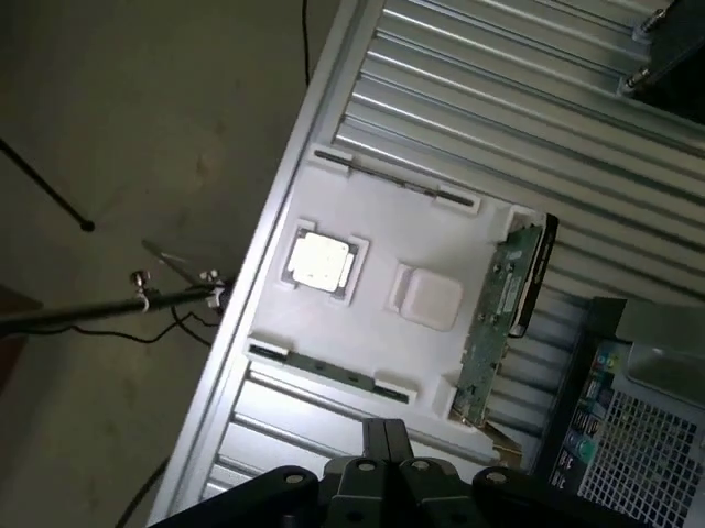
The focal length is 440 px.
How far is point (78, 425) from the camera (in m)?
1.240
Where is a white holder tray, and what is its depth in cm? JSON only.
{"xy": [364, 330], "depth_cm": 36.8}
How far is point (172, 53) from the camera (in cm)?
126.2
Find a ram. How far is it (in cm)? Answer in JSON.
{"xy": [380, 175], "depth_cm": 35.2}
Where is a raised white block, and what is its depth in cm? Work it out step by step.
Pixel: (427, 297)
Endpoints: (416, 323), (434, 273)
Size in the image = √((434 − 416)² + (323 − 273)²) = 53 px
Physical size ≈ 2.8 cm
Distance = focal length × physical size ÷ size in the image = 440 × 2.8 ÷ 53 = 23.2 cm
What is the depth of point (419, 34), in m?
0.383
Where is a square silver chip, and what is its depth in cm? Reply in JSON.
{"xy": [321, 261], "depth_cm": 35.7}
